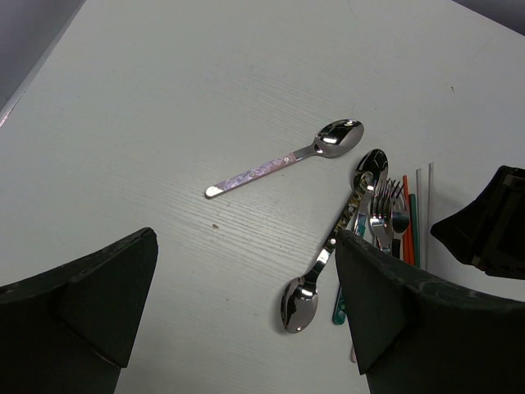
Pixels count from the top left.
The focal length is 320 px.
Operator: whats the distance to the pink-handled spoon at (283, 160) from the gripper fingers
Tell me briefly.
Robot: The distance from the fingertips to the pink-handled spoon at (283, 160) is 10 in.
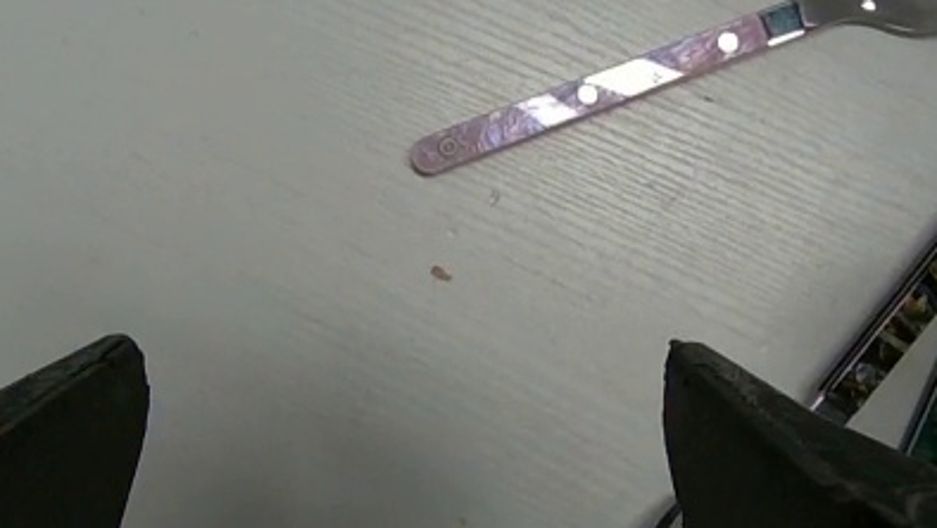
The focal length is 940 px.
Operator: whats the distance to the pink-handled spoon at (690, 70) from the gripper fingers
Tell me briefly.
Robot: The distance from the fingertips to the pink-handled spoon at (690, 70) is 7 in.
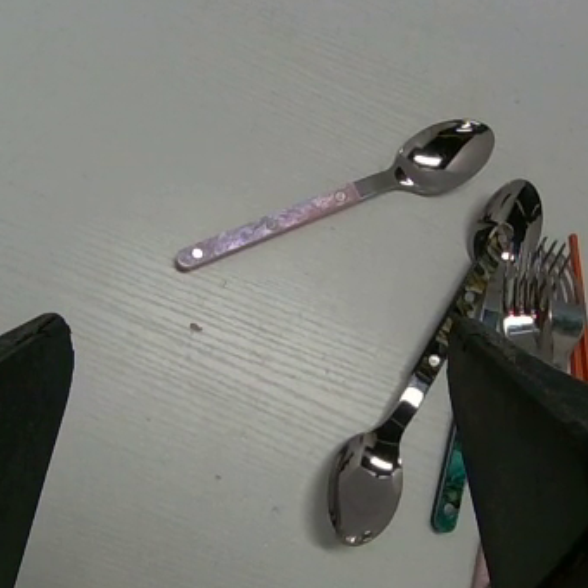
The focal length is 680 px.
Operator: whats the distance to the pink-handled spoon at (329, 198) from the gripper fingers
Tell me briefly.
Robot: The distance from the fingertips to the pink-handled spoon at (329, 198) is 10 in.
